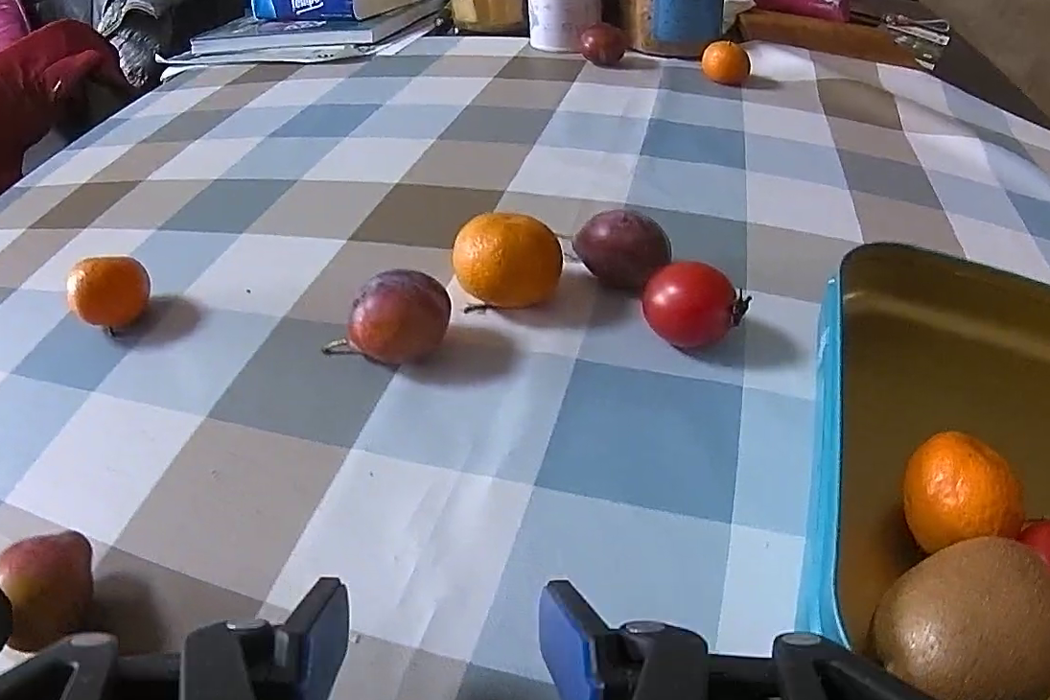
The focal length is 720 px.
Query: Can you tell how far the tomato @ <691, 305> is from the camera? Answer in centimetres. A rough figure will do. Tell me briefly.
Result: Roughly 25 cm.
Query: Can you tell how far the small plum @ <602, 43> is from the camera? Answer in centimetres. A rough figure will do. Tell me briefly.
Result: Roughly 51 cm.
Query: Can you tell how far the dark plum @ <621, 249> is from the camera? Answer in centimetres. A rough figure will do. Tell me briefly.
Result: Roughly 28 cm.
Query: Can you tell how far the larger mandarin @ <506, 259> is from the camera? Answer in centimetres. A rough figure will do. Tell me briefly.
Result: Roughly 27 cm.
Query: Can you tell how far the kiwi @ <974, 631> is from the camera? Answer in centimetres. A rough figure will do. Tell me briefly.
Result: Roughly 13 cm.
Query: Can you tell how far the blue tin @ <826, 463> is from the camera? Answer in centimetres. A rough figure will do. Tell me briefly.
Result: Roughly 19 cm.
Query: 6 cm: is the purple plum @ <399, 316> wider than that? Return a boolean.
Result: False
